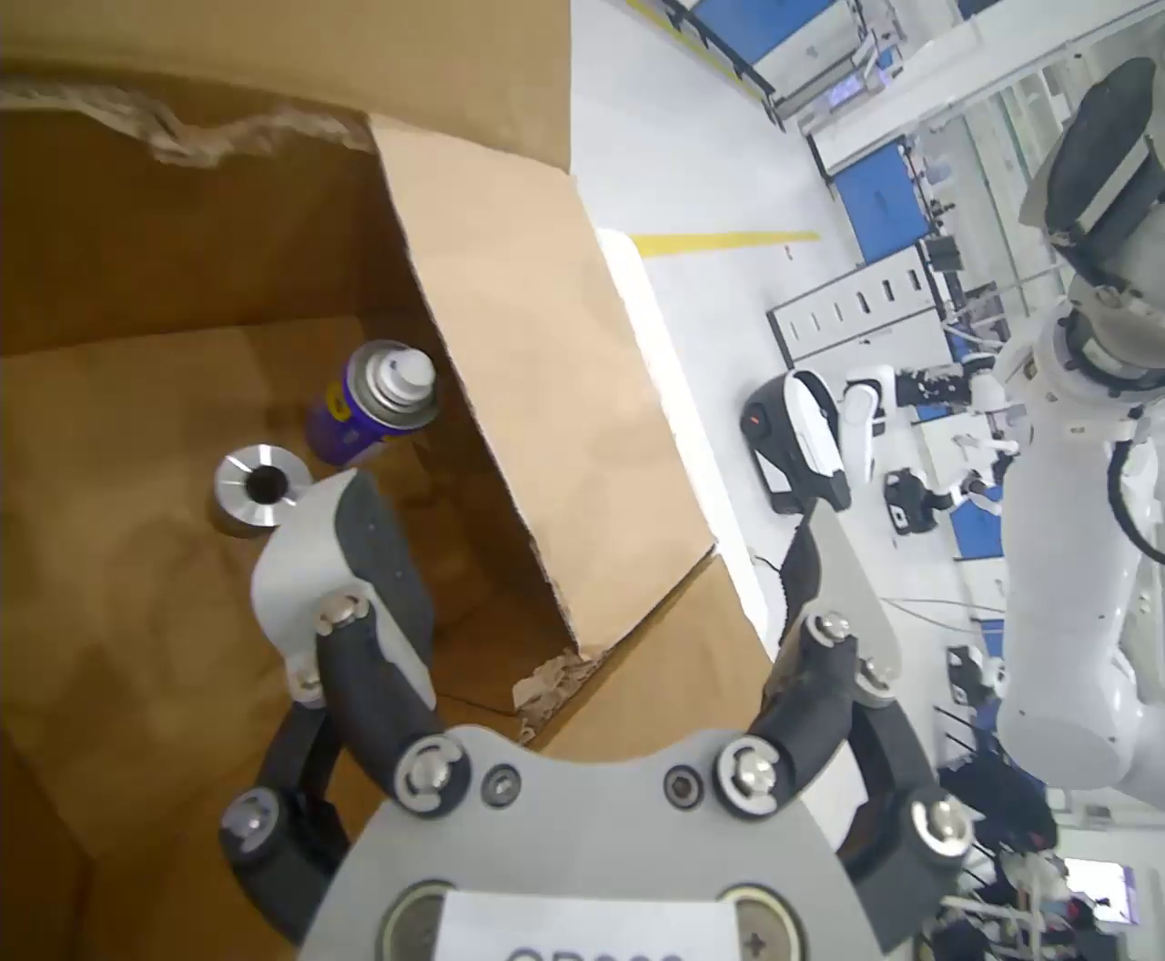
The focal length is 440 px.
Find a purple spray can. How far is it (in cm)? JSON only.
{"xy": [365, 408], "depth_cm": 19.5}
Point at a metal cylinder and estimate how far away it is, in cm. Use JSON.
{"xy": [251, 491], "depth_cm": 19.4}
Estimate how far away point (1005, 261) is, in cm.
497.1
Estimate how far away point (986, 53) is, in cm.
368.3
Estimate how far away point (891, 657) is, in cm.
8.0
